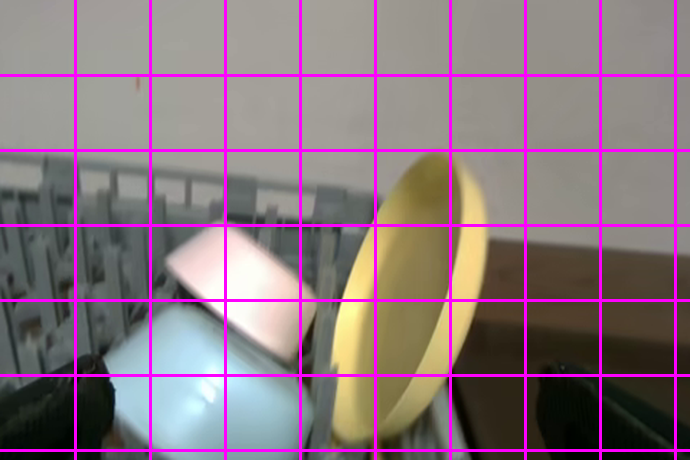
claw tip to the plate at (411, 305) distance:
23 cm
